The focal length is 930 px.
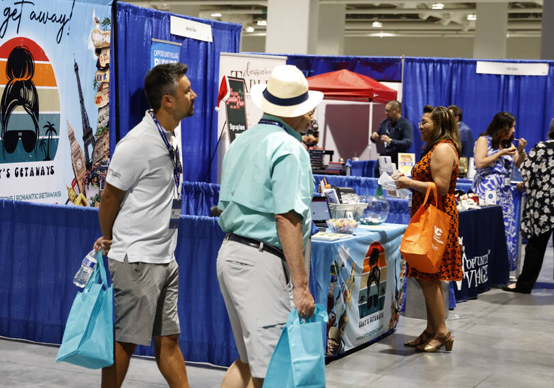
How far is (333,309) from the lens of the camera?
5.07 m

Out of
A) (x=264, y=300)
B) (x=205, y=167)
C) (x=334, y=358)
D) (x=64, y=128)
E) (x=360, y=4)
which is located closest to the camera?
(x=264, y=300)

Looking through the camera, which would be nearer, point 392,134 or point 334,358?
point 334,358

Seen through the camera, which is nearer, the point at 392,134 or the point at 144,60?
the point at 144,60

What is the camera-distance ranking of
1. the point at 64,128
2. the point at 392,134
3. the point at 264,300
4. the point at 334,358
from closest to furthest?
the point at 264,300 → the point at 334,358 → the point at 64,128 → the point at 392,134

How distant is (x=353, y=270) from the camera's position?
17.4 ft

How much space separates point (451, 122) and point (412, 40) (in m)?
26.1

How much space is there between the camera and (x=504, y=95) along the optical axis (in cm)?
1307

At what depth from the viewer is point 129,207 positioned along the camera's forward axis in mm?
3470

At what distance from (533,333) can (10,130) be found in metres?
3.76

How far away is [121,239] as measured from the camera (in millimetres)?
3489

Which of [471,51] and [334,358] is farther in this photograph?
[471,51]

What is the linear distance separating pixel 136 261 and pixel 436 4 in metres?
20.4

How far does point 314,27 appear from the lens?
13.5m

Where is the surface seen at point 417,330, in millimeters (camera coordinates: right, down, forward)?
(930, 904, 6196)

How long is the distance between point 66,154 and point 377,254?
7.85 ft

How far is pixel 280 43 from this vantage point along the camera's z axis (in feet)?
43.9

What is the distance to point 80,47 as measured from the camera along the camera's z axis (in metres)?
6.72

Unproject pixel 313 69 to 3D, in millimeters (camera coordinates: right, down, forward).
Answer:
(523, -1792, 13521)

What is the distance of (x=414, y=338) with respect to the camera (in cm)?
598

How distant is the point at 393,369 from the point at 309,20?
8.82 meters

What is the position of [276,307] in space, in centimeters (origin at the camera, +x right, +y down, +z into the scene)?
(0, 37, 306)

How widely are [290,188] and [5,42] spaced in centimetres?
370
